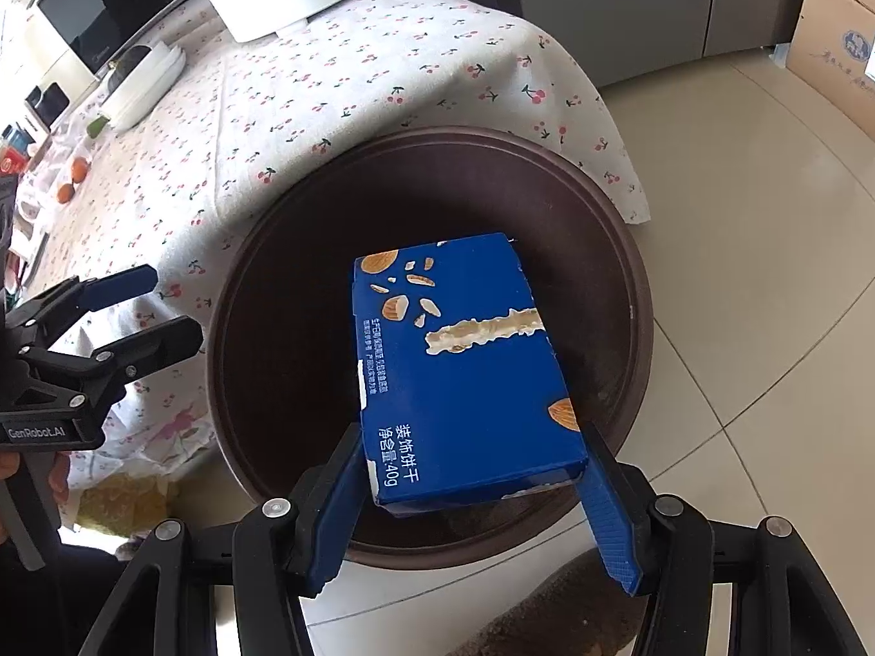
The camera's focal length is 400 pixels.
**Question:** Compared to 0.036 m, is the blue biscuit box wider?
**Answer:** Yes.

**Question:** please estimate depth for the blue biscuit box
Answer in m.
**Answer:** 0.113 m.

